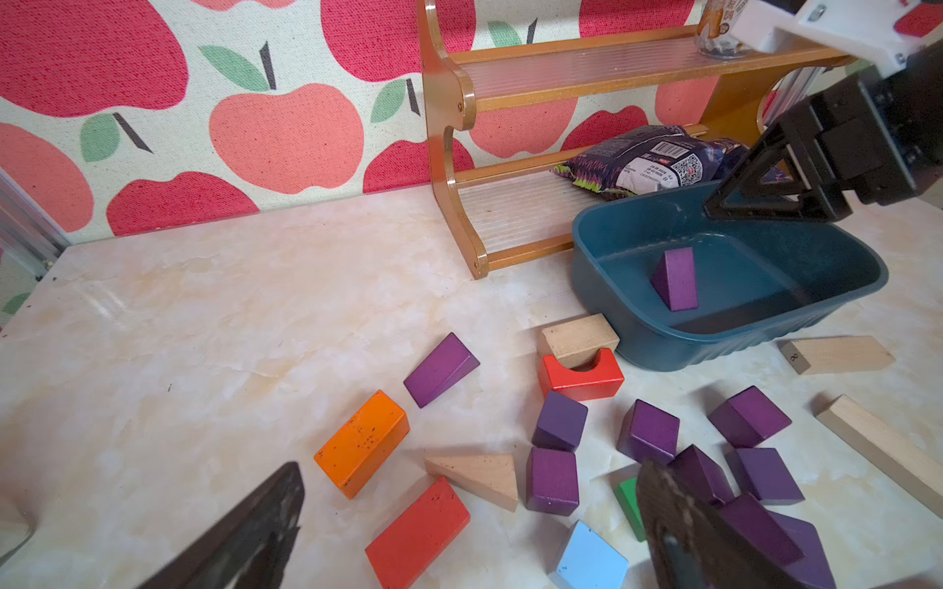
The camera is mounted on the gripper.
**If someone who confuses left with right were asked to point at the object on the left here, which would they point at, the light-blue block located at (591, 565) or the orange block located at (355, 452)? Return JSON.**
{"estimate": "the light-blue block"}

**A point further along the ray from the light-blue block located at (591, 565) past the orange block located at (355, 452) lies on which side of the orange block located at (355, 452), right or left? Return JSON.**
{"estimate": "left"}

